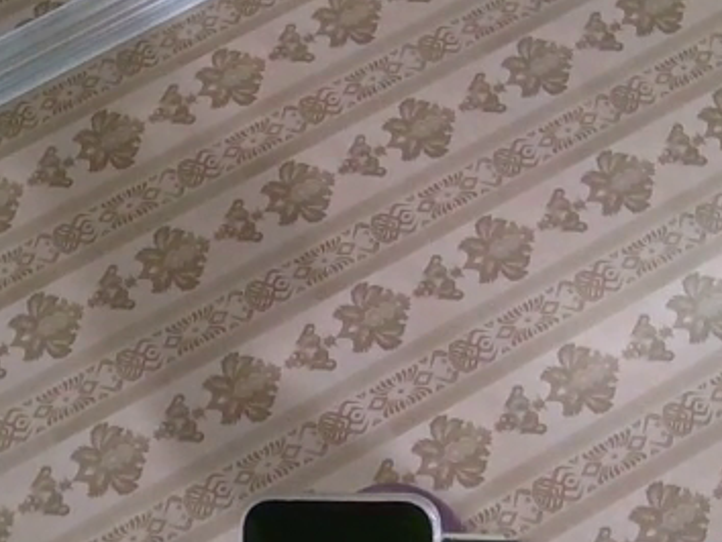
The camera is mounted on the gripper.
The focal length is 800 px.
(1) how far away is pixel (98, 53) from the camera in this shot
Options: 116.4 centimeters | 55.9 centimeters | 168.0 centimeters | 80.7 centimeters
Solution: 80.7 centimeters
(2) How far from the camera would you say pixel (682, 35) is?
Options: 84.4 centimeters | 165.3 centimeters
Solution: 84.4 centimeters
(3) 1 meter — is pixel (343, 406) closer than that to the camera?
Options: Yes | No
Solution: Yes
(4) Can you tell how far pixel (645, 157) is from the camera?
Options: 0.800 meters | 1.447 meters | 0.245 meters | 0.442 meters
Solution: 0.800 meters
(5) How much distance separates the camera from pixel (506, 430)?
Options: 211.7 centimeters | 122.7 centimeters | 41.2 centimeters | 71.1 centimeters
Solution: 71.1 centimeters
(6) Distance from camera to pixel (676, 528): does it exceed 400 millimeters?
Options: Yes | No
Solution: Yes
